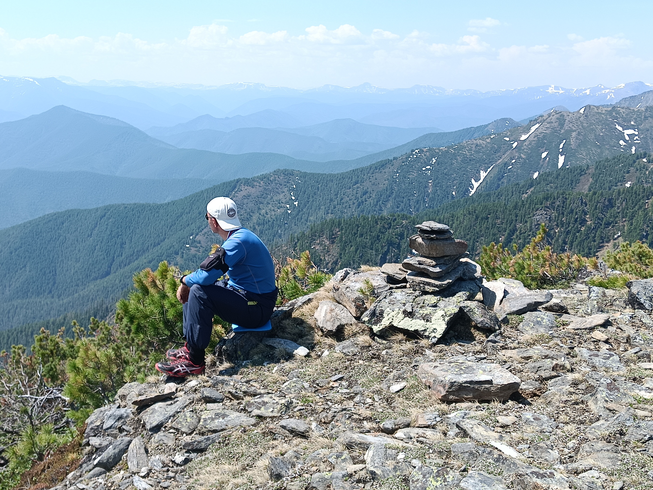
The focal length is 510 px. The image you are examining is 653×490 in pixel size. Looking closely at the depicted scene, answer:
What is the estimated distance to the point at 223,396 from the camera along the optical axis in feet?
24.9

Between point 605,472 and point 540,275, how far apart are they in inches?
446

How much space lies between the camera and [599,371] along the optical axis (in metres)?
8.12

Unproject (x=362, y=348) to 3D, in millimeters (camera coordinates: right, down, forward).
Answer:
(626, 1882, 9422)

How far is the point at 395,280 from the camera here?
37.3 ft

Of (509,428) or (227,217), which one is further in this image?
(227,217)

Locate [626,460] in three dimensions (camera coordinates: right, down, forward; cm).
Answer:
(290, 210, 526)

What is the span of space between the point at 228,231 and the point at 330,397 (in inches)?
131

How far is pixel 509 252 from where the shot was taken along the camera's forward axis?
700 inches

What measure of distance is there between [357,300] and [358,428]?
173 inches

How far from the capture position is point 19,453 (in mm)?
8497

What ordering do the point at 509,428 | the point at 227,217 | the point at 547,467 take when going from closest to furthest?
1. the point at 547,467
2. the point at 509,428
3. the point at 227,217

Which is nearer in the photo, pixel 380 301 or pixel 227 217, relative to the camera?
pixel 227 217

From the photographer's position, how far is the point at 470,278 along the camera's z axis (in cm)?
1130

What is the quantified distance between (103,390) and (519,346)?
8200 mm

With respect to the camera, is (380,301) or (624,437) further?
(380,301)

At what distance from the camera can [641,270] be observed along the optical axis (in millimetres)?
16046

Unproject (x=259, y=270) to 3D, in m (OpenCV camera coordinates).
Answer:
(-1.20, 0.45, 8.97)

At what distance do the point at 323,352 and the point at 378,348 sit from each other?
1.00 meters

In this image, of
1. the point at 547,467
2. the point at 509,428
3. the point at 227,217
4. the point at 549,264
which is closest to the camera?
the point at 547,467

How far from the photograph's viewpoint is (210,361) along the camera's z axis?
366 inches

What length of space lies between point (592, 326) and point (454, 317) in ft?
8.35

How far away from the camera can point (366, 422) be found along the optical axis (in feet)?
22.0
